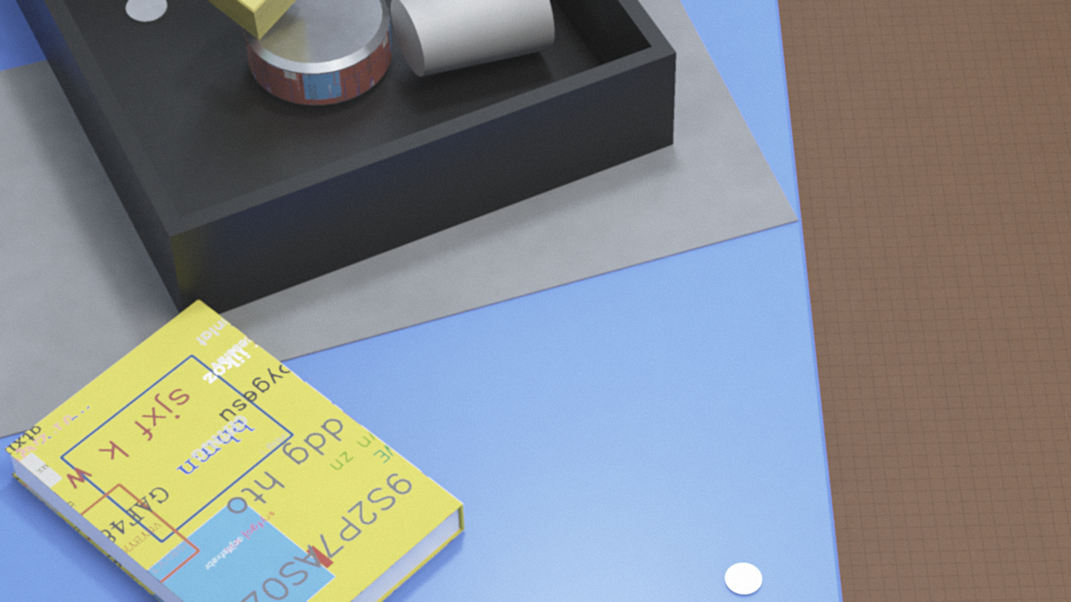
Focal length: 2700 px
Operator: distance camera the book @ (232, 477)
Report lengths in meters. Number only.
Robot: 1.38
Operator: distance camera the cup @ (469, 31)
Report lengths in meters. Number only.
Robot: 1.54
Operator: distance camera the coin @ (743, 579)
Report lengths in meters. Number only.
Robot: 1.36
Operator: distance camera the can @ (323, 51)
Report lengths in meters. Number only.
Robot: 1.55
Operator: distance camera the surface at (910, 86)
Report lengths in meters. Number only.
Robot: 2.57
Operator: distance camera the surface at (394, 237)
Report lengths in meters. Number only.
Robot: 1.50
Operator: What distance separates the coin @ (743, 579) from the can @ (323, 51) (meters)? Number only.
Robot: 0.41
